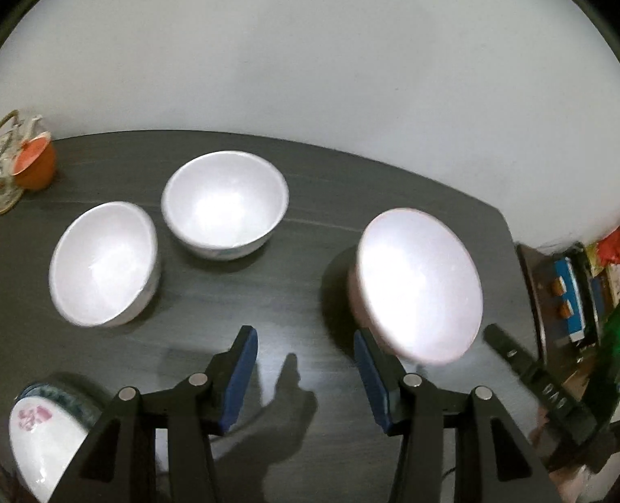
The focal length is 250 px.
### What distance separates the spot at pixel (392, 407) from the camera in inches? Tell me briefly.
It's about 2.4 in away.

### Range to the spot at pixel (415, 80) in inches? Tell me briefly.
Somewhere near 10.1 in.

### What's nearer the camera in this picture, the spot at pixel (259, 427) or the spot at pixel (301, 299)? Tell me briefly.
The spot at pixel (259, 427), by the look of it.

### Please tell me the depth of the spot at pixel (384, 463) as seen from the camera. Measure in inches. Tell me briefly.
7.1 in from the camera.

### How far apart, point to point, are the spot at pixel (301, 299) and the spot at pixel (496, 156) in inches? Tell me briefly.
Roughly 17.3 in.

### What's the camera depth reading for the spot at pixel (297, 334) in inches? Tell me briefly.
It's roughly 8.9 in from the lens.

